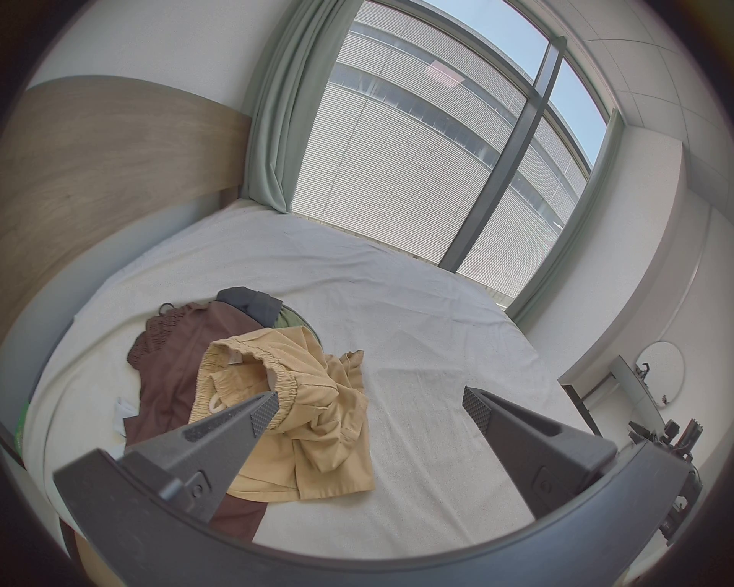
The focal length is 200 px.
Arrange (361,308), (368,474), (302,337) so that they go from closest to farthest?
(368,474), (302,337), (361,308)

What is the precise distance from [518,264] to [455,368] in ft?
5.29

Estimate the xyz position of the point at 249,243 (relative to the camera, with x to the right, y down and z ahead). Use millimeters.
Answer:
(-430, -188, 653)

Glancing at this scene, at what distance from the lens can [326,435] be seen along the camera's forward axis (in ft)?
0.79

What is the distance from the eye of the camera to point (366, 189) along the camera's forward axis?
1.17 m

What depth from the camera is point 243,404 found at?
71 mm

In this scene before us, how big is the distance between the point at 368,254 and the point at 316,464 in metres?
0.96

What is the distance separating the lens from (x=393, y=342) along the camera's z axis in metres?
0.56

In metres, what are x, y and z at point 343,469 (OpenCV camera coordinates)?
(-0.036, 0.269, 0.239)

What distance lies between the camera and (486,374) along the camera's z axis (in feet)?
1.98

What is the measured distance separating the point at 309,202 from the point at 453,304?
1042 mm

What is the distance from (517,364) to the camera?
2.464 feet

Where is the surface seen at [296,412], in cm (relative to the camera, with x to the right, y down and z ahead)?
(-8.7, 14.5, 21.4)

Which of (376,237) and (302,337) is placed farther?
(376,237)

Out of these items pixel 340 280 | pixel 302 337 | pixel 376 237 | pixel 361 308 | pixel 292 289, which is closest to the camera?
pixel 302 337

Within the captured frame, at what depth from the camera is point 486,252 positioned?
147.0cm

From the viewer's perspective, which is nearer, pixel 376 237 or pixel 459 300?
pixel 459 300

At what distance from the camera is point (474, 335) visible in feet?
2.63

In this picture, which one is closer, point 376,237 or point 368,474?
point 368,474

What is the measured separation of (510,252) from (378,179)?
51.09 inches

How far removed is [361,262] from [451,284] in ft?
2.22

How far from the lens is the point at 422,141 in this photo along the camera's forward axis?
1041mm

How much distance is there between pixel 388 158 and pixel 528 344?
1479 mm
